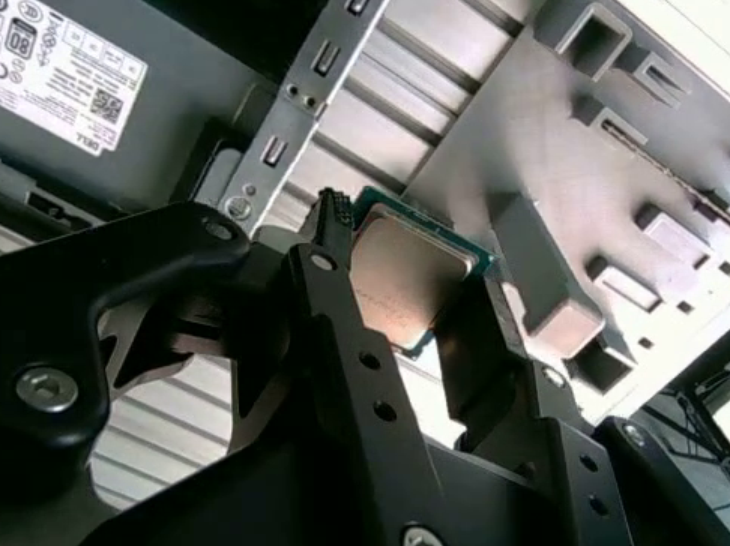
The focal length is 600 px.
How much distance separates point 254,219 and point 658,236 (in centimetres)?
29.5

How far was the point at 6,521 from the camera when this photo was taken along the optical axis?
62 millimetres

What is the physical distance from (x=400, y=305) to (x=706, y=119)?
0.32m

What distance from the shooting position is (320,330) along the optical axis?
0.09 meters

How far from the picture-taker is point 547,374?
124 mm

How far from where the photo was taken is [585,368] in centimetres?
45.5

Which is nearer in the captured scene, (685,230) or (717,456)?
(685,230)

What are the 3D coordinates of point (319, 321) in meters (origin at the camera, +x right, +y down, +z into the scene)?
(-0.007, 0.008, 0.095)

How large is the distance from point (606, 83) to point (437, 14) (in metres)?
0.11

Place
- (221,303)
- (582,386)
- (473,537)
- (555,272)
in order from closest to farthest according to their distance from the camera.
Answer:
(473,537) → (221,303) → (555,272) → (582,386)

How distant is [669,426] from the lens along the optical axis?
4.899ft

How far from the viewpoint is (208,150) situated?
224mm

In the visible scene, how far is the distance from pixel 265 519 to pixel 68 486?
0.02 m

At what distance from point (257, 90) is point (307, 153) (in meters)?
0.17

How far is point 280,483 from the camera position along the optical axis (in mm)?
72

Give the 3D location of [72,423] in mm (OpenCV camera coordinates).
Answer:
(-32, 17, 65)

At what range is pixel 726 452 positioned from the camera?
1.21m

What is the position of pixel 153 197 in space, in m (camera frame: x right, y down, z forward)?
(-0.085, -0.030, 0.241)

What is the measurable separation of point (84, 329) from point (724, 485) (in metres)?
2.12

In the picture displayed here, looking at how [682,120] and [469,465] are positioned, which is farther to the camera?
[682,120]

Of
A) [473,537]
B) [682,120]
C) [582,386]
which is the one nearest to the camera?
[473,537]

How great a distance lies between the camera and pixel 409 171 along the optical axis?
1.311 feet

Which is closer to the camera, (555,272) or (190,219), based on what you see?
(190,219)
